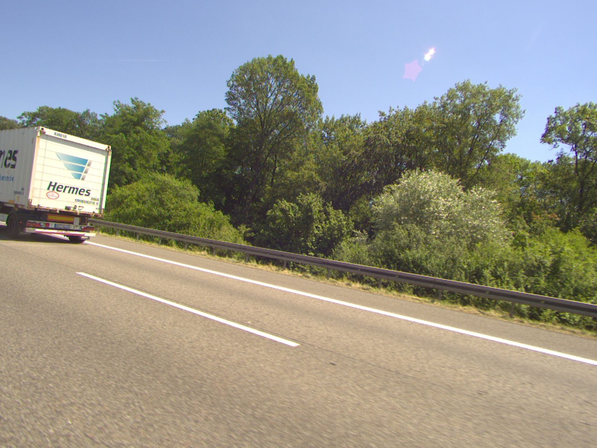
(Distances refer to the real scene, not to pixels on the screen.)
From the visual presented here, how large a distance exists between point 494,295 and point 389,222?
23.4 ft

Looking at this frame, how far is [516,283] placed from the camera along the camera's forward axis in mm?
12445

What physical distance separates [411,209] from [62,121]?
8148cm

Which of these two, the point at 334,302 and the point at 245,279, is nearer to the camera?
the point at 334,302

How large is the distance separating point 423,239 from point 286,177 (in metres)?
31.1

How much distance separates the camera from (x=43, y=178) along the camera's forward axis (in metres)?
12.1

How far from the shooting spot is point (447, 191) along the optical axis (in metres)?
18.4

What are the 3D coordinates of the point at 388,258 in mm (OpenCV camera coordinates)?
(3789, 1418, 15363)

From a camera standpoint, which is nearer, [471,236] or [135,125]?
[471,236]

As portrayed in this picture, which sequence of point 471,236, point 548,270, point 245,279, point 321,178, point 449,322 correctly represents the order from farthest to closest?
point 321,178 > point 471,236 > point 548,270 > point 245,279 > point 449,322

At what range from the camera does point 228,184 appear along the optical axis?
56223mm

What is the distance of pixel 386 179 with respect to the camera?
42.4 m

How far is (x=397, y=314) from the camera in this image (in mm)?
8188

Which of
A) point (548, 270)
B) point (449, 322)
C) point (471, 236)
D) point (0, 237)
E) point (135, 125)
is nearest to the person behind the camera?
point (449, 322)

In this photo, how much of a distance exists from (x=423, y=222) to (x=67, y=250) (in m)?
15.3

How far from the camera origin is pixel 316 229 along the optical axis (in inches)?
696

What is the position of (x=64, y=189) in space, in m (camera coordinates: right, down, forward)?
(-7.79, -1.10, 12.57)

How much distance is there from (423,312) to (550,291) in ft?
19.4

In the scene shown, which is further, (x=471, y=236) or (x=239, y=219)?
(x=239, y=219)

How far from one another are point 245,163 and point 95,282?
48336 millimetres

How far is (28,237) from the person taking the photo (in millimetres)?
12551

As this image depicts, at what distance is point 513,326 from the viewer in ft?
28.5

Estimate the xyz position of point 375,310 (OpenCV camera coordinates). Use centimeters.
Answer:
(184, 200, 873)
